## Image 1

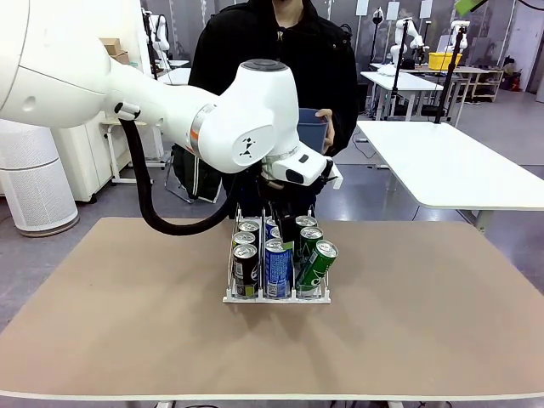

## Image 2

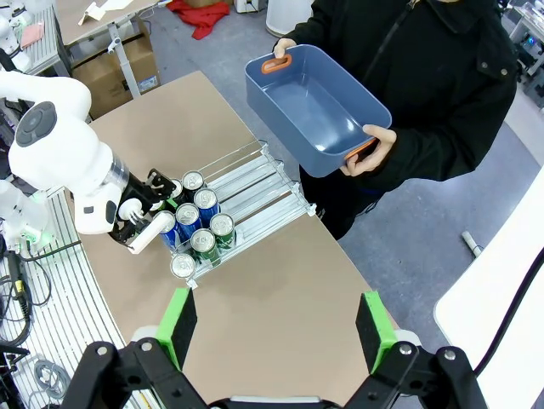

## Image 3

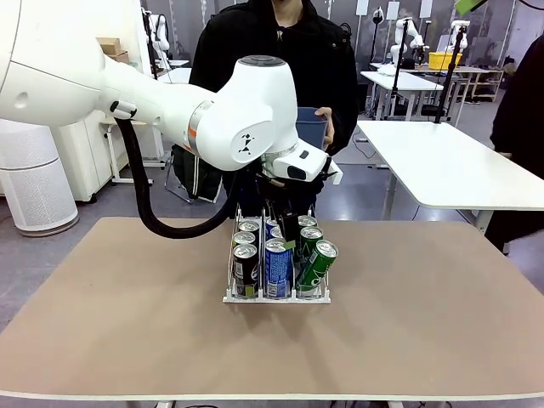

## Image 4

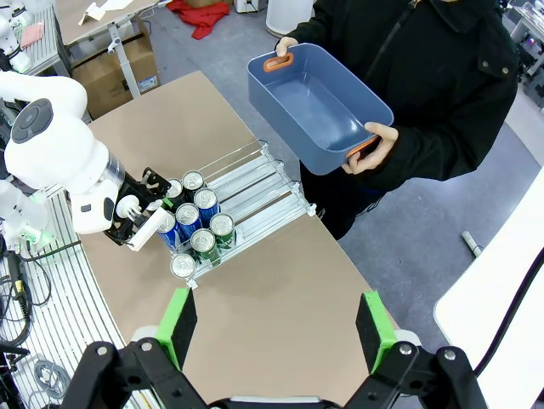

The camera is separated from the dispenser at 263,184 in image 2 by 839 mm.
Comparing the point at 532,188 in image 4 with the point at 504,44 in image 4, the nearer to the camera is the point at 504,44 in image 4.
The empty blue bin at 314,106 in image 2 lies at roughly 652 mm from the camera.
